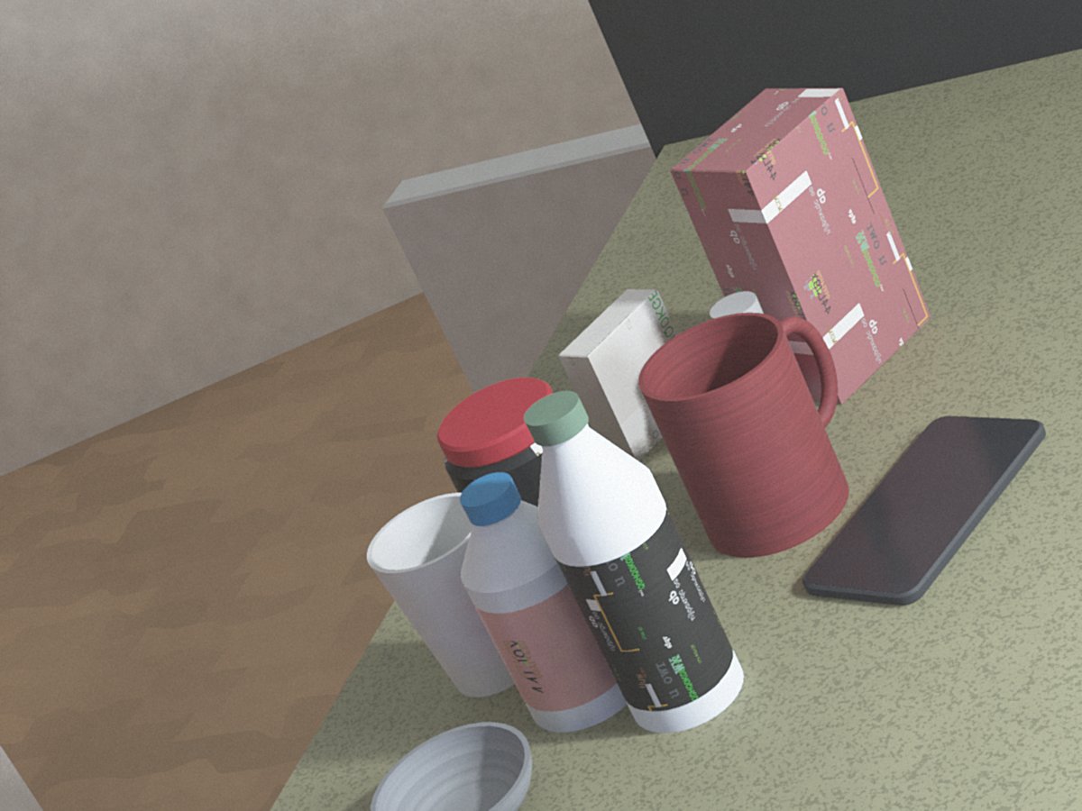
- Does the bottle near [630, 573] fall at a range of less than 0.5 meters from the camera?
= no
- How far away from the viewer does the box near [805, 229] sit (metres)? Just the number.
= 1.42
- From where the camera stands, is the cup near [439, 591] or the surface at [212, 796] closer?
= cup near [439, 591]
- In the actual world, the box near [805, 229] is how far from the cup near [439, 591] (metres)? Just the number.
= 0.32
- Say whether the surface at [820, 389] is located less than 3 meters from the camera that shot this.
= yes
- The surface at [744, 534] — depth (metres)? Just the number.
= 1.35
